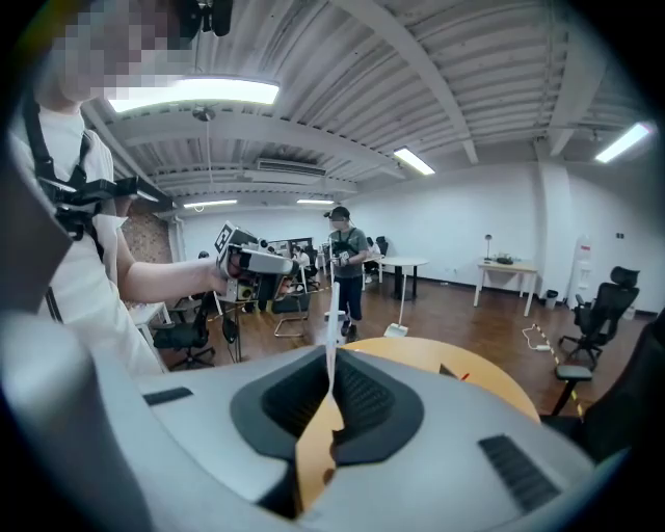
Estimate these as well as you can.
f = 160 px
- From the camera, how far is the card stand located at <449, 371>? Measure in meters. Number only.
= 0.359
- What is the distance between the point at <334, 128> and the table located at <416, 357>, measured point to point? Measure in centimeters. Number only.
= 291.7
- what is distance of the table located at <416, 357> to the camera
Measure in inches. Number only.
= 24.8
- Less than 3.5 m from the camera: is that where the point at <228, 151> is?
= Yes
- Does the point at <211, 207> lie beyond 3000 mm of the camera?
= Yes
